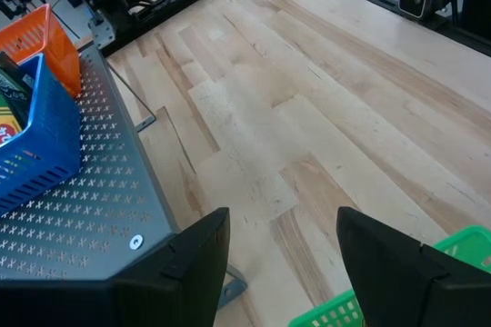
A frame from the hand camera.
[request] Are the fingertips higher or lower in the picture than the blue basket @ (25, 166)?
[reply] Lower
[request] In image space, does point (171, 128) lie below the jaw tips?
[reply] No
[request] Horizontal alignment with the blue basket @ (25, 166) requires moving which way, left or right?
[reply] Left
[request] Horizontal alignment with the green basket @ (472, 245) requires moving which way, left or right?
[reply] Right
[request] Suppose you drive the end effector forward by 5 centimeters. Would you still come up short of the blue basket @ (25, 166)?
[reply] Yes
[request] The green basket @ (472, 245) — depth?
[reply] 20.2 centimeters
